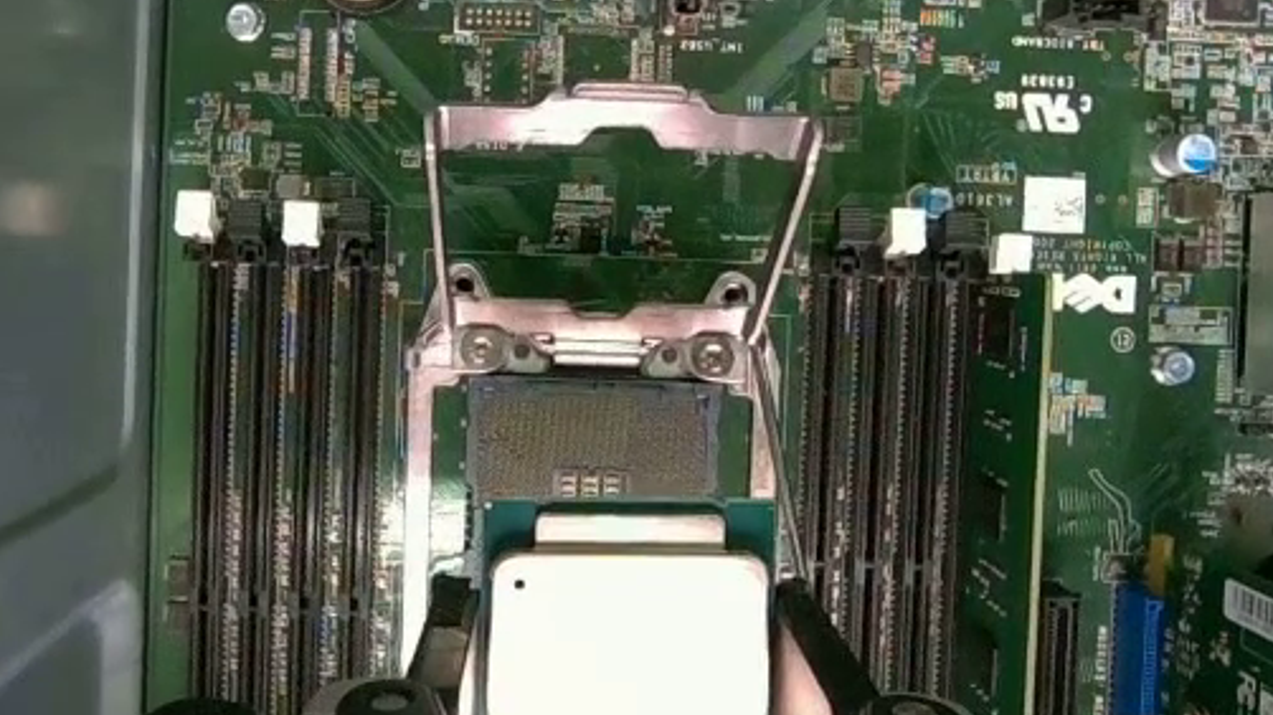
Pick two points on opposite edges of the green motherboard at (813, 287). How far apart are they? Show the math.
True size: about 22.7 cm
Edge pixels: (160, 263), (1242, 304)
Size in pixels = sqrt((1242 - 160)^2 + (304 - 263)^2) = 1083 px
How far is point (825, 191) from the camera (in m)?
0.21
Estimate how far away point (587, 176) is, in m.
0.21
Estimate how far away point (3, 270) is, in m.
0.15
